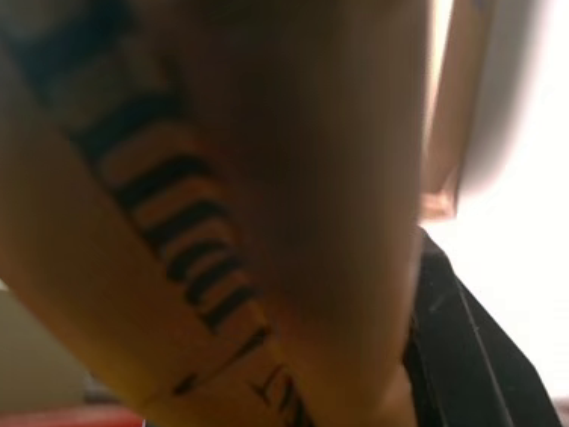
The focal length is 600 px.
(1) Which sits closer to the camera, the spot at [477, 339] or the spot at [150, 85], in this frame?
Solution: the spot at [150, 85]
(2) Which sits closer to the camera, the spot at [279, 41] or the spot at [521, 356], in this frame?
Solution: the spot at [279, 41]
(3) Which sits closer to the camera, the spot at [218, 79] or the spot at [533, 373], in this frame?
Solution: the spot at [218, 79]
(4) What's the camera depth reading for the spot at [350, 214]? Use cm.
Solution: 5.1 centimetres
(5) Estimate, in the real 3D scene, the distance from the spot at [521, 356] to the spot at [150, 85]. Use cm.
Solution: 5.0 centimetres
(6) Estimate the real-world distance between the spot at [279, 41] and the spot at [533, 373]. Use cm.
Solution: 4.7 centimetres
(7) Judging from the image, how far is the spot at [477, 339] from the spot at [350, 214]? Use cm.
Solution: 2.6 centimetres
